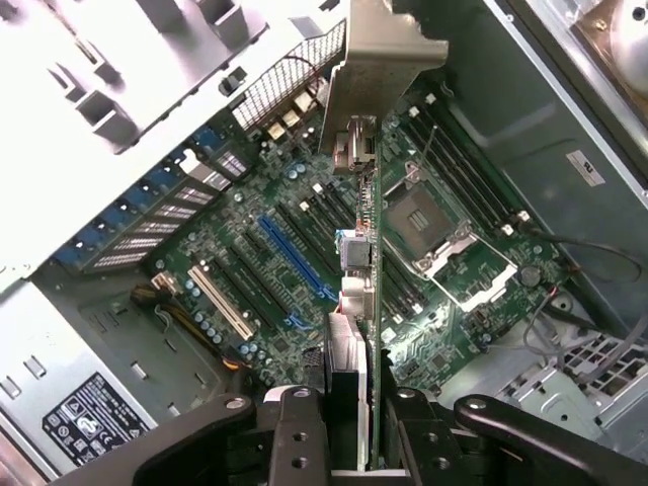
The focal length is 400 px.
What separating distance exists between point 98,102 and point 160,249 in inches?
5.75

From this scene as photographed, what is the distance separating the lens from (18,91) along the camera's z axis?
0.399 meters

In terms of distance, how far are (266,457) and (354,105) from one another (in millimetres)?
101

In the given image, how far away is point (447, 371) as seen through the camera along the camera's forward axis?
1.307ft

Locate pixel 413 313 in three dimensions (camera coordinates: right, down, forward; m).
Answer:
(0.087, 0.063, 0.382)

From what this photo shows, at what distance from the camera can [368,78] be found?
103 millimetres

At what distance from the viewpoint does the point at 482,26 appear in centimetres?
27.0

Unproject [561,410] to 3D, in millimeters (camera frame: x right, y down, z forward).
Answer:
(193, 132, 319)

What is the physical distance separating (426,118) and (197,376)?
1.037ft

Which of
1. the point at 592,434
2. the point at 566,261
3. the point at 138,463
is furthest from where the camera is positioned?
the point at 566,261

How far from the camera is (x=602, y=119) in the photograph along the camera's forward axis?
242 mm

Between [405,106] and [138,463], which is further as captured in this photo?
[405,106]

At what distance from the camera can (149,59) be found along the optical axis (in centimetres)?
39.6

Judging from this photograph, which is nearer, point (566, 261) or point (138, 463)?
point (138, 463)

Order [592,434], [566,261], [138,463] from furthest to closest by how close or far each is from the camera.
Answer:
[566,261], [592,434], [138,463]

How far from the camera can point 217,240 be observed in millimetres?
388

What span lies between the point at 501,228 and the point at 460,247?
0.142 feet

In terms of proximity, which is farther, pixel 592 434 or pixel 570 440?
pixel 592 434

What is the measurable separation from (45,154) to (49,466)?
0.980 feet

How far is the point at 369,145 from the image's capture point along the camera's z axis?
0.429 ft

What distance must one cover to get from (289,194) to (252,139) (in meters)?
0.062

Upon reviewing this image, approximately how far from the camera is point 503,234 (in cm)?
38.9

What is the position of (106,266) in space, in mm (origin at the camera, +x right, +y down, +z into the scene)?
(-174, 15, 318)
